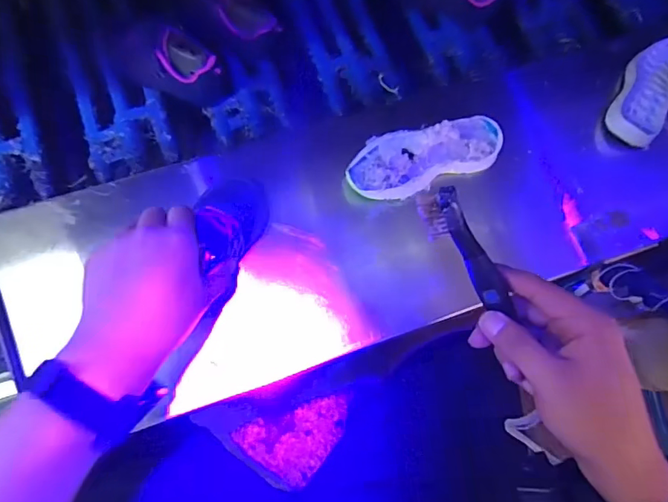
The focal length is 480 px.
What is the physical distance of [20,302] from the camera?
0.47 m

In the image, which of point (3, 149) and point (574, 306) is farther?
point (3, 149)

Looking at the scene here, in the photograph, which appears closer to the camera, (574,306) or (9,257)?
(574,306)

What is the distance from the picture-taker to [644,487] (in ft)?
0.97

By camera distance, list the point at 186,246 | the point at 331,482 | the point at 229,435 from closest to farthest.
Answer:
the point at 186,246
the point at 331,482
the point at 229,435

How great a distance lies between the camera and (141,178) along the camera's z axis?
508mm

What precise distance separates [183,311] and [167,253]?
0.148 ft

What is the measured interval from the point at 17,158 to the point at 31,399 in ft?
1.16

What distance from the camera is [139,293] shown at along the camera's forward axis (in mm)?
344

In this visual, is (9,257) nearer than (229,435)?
Yes

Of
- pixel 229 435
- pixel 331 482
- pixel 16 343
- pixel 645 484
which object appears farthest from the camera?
pixel 229 435

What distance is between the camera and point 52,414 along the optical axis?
296 millimetres

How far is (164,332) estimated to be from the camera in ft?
1.14

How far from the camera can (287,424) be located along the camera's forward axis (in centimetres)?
115.2

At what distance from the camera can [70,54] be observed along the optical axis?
578mm

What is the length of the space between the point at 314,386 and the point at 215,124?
781 mm

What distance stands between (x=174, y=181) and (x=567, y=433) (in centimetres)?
42.2

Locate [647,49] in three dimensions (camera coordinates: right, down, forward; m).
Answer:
(0.395, -0.253, 0.599)

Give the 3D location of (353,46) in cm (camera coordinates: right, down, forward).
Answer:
(2.5, -26.4, 61.6)

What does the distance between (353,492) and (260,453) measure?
587 millimetres

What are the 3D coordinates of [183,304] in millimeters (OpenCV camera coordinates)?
(-112, 40, 363)

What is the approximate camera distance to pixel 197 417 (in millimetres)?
1094

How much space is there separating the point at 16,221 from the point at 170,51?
23.4cm
